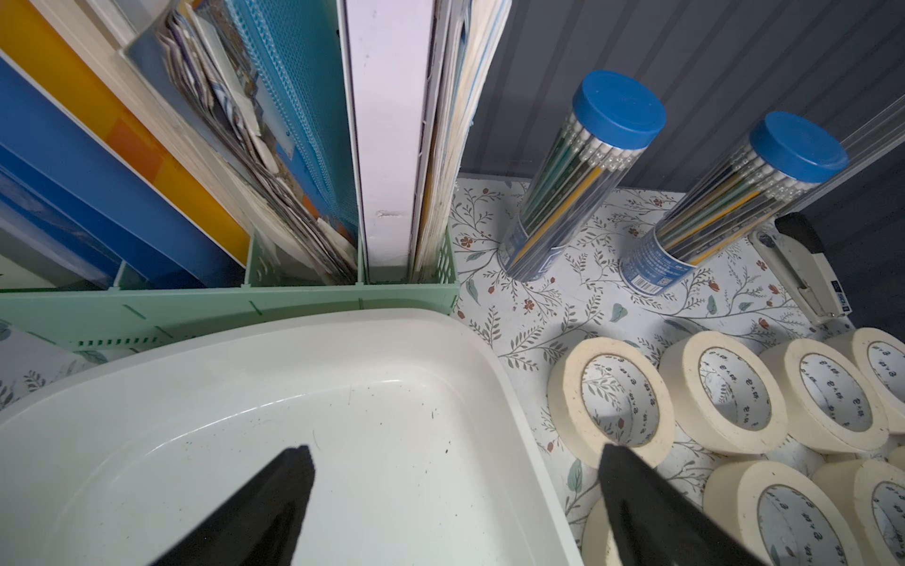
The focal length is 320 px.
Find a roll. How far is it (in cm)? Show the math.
Location: (608, 395)
Endpoints: (548, 404), (670, 400)
Span in the image = sqrt((670 - 548)^2 + (404 - 400)^2) = 122 px
Physical span ≈ 11.9 cm
Depth = focal length * physical span / span in the image = 320 * 11.9 / 122 = 31.2 cm
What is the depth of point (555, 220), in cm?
30.1
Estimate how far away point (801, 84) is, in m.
0.416
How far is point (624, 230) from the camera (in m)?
0.464
